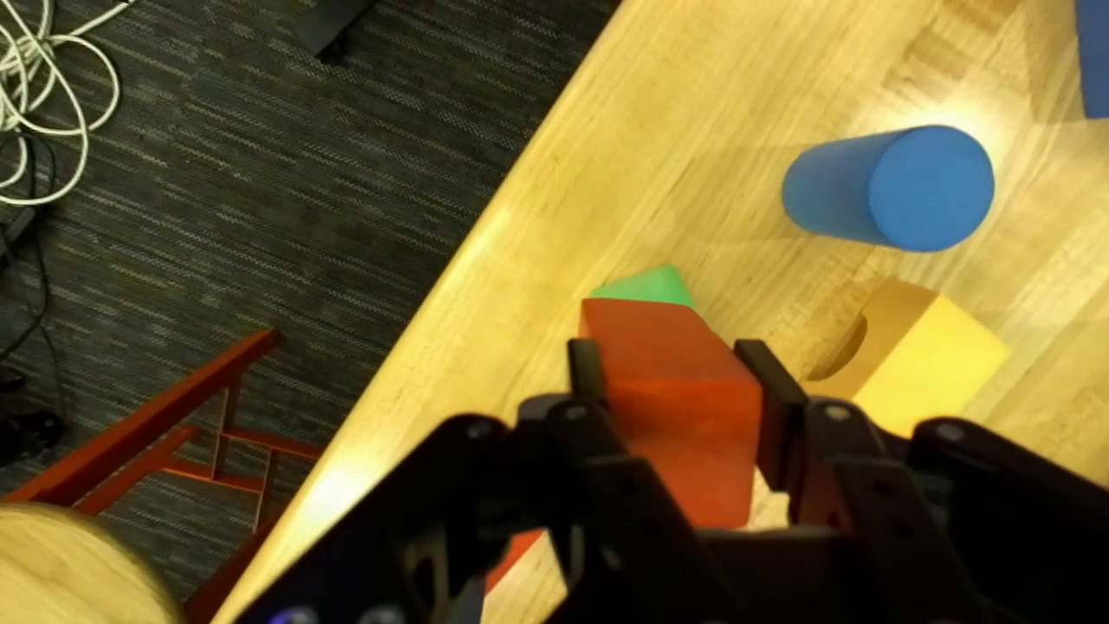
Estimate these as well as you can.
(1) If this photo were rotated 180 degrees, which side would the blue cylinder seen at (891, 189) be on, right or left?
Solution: left
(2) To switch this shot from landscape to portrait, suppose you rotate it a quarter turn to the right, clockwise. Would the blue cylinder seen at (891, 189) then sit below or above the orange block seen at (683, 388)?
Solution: below
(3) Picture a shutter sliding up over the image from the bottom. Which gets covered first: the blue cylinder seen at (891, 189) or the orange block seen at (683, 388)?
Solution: the orange block
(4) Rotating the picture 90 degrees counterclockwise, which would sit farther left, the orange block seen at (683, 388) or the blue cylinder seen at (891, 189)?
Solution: the blue cylinder
